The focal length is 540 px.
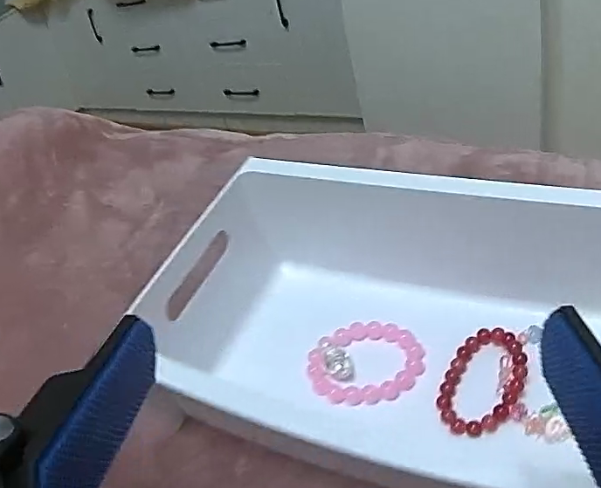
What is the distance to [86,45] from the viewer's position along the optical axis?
180.9 centimetres

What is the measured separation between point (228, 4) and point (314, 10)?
274 mm

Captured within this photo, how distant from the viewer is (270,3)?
54.00 inches

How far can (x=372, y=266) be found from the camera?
0.395 meters

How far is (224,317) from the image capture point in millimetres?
399

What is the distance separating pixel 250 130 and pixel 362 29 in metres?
0.827

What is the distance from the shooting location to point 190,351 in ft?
1.210

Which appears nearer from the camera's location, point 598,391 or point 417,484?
point 598,391

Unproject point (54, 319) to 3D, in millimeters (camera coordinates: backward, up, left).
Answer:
(-456, -74, 226)

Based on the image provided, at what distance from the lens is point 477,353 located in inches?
13.38

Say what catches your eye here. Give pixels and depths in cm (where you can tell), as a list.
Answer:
- pink bead bracelet (369, 362)
- red bead bracelet (482, 382)
- multicoloured bracelet (548, 422)
- white box (421, 189): 32.1 cm
- pink blanket (2, 216): 60.6 cm

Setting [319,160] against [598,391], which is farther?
[319,160]

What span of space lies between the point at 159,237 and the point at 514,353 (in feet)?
1.108

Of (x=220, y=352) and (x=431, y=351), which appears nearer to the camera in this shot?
(x=431, y=351)

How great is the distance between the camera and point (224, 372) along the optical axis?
0.388 meters

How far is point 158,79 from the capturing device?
1.773m

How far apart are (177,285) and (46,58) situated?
6.343 ft

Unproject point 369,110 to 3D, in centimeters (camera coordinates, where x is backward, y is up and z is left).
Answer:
(-110.9, 28.3, -14.6)
